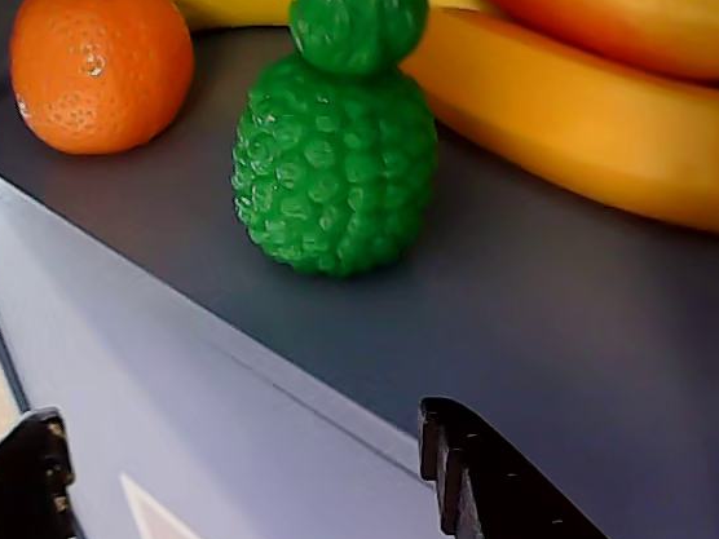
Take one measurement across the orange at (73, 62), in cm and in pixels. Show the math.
True size ≈ 4.9 cm
Endpoints: (9, 62), (193, 62)
Size in the image = 193 - 9 = 184 px
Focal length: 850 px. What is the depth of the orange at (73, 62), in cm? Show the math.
Depth = focal length · true size / size in the image = 850 · 4.9 / 184 = 22.6 cm
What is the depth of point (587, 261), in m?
0.18
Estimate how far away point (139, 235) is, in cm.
20.2
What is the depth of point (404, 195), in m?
0.16
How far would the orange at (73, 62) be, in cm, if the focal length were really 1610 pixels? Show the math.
Depth = focal length · true size / size in the image = 1610 · 4.9 / 184 = 42.9 cm
